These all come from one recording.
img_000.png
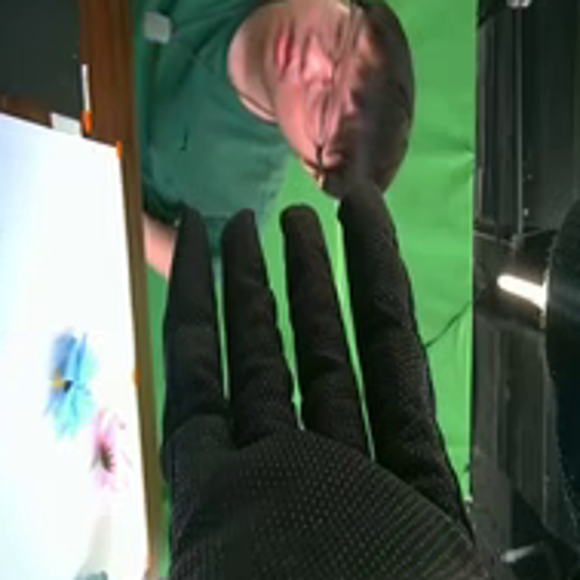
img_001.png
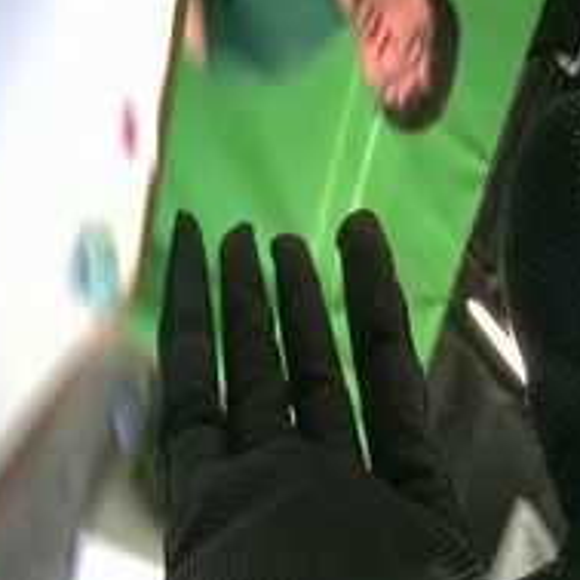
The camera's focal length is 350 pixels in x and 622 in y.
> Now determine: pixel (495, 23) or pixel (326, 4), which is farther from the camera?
Pixel (495, 23) is further away.
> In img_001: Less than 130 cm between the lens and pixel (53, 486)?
no
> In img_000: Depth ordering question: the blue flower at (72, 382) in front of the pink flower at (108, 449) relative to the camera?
yes
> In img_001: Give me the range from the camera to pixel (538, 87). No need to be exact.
Maybe 270 cm.
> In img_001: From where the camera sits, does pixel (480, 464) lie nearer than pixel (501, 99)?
no
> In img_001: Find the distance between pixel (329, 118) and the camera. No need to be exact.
139 cm from the camera.
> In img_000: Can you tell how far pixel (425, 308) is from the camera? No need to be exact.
The depth is 153 cm.
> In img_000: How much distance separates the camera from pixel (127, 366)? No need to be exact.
I'd say 41 cm.
